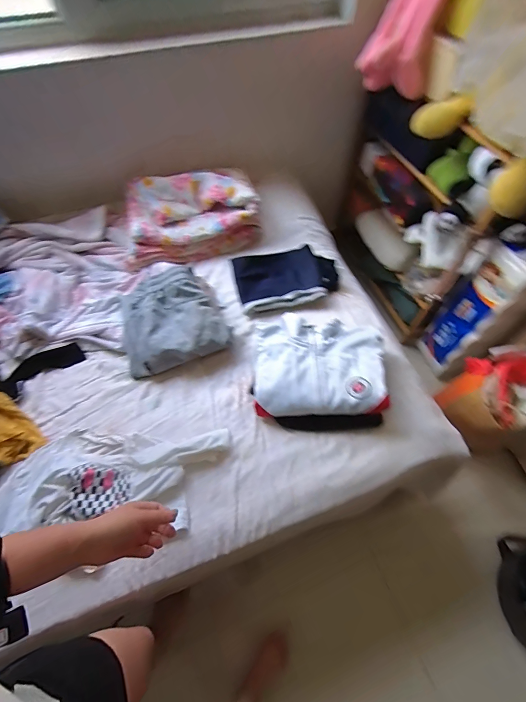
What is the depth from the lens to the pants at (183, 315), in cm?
98.4
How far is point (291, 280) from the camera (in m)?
1.088
